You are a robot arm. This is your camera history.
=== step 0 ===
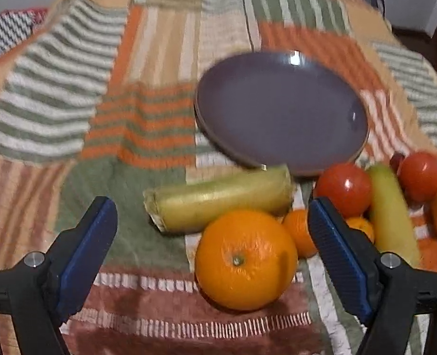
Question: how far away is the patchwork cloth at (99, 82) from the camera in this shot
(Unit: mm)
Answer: roughly 320 mm

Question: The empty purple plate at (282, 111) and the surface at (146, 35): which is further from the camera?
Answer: the surface at (146, 35)

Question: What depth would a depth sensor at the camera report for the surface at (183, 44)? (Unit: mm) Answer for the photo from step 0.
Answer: roughly 370 mm

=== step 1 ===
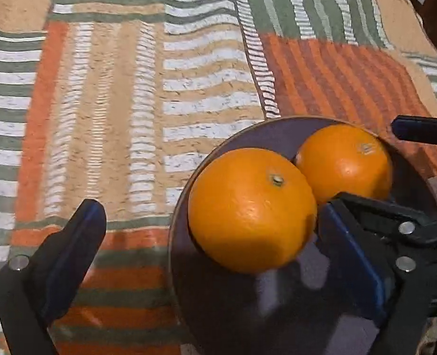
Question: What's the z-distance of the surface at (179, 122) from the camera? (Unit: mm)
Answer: roughly 206 mm

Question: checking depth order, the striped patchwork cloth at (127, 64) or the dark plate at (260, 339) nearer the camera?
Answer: the dark plate

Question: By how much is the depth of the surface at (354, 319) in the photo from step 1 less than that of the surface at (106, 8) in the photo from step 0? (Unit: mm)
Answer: 225 mm

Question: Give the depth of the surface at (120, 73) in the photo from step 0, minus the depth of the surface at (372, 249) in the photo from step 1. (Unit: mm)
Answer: 255 mm

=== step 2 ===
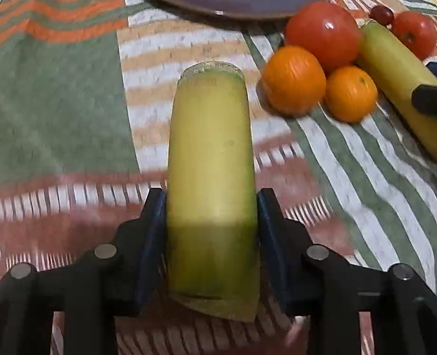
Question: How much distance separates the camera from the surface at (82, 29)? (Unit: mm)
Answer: roughly 162 mm

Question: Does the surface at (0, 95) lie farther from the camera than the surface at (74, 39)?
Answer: nope

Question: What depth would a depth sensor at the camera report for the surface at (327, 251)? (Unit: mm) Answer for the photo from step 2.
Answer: roughly 81 mm

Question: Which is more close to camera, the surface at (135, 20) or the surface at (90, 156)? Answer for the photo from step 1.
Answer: the surface at (90, 156)

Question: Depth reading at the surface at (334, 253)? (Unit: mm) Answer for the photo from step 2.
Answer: roughly 80 mm

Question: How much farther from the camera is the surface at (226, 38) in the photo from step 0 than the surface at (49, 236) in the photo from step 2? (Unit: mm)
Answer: 264 mm

